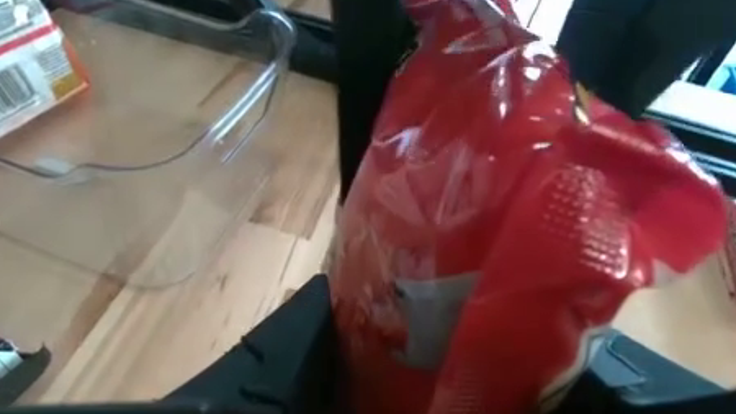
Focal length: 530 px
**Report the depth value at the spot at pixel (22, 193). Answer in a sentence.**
It's 0.339 m away.

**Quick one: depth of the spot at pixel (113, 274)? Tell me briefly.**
Looks like 0.309 m.

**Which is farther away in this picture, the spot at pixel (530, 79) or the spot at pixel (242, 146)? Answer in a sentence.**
The spot at pixel (242, 146), it's more distant.

